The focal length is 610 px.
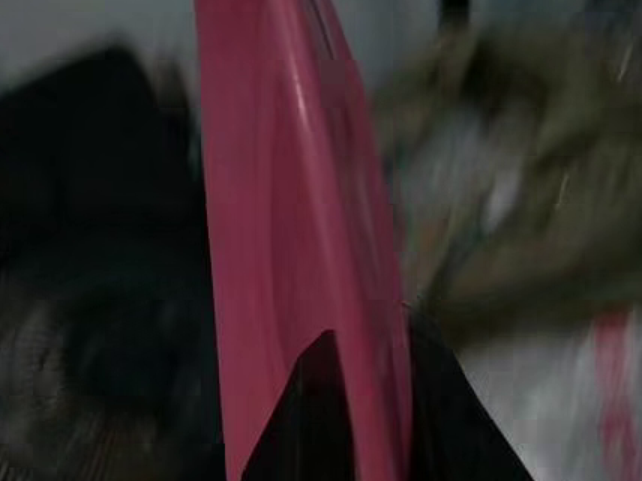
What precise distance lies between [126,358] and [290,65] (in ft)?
1.92

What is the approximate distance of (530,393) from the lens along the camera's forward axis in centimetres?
72.1

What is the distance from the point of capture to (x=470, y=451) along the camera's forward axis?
0.07 meters

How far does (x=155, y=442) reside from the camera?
24.00 inches

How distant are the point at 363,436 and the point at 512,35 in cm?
88.1

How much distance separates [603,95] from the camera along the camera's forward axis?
34.04 inches

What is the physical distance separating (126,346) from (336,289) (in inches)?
23.00

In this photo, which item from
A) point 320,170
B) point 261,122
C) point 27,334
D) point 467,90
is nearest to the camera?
point 320,170

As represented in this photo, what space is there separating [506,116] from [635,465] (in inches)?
19.14

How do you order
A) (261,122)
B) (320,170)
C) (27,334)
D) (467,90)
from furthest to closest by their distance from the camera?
1. (467,90)
2. (27,334)
3. (261,122)
4. (320,170)

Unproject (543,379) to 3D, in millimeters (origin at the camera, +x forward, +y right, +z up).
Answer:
(728, 262, -165)

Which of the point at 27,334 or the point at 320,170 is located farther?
the point at 27,334

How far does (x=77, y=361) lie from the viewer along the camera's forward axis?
589 millimetres

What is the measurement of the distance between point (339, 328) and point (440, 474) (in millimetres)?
19

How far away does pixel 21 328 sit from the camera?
56.8cm

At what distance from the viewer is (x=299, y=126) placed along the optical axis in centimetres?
7.0

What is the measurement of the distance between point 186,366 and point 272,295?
47.8cm

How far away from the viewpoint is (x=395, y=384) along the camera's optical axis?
73 mm

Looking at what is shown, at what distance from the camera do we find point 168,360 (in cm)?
62.1

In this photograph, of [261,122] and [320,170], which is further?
[261,122]

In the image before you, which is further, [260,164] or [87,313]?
[87,313]

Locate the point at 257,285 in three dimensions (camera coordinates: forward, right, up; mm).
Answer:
(193, -20, -14)

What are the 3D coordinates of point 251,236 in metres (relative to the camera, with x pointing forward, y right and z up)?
(0.195, -0.022, 0.001)
